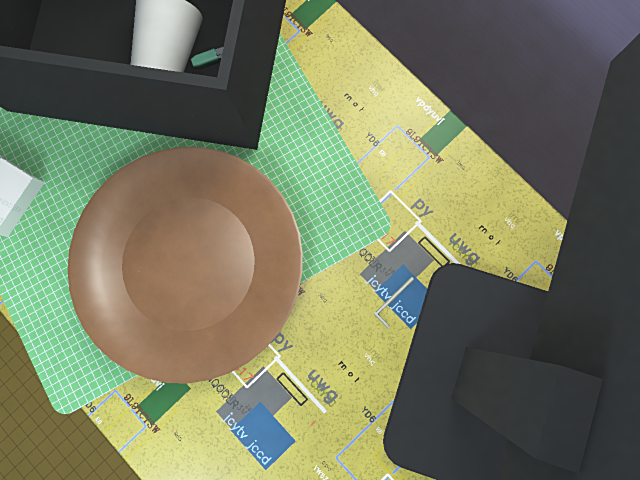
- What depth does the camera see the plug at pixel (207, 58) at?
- 25.8 inches
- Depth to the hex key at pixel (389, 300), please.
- 24.4 inches
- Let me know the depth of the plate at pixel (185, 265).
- 25.0 inches
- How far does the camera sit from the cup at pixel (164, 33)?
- 23.9 inches
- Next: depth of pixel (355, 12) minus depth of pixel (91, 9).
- 26.8 inches
